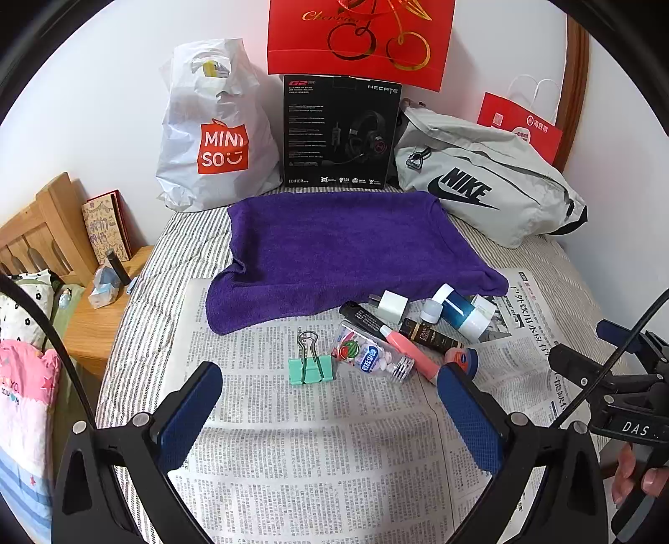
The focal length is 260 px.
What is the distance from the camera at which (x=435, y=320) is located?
275 mm

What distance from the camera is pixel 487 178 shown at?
0.371 meters

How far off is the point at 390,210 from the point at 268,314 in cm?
28.7

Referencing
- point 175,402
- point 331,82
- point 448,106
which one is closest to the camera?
point 175,402

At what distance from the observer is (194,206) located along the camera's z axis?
0.418 metres

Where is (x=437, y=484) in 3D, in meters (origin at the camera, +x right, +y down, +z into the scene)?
(0.096, 0.174, 0.167)

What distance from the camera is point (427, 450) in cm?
18.9

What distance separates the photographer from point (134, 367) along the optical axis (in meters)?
0.226

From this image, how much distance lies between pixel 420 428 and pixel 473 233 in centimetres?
38.4

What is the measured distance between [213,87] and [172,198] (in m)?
0.236

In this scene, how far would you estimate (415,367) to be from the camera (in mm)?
245

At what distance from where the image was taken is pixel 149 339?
0.831 feet

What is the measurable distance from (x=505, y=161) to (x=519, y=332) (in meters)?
0.307

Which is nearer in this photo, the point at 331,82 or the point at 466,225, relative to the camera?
the point at 331,82

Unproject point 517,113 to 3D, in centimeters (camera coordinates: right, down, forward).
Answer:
(40.5, -38.6, 34.4)

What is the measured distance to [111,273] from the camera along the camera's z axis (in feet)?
1.551

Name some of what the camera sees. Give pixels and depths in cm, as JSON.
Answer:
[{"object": "black tube", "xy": [431, 337], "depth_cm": 27.0}, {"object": "blue bottle", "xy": [462, 312], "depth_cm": 26.8}, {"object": "green clip", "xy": [310, 365], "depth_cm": 23.6}, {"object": "candy jar", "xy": [370, 358], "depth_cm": 23.3}, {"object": "charger", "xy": [393, 306], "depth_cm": 27.8}, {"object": "newspaper", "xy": [318, 469], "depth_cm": 17.7}]

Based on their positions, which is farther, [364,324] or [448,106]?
[448,106]
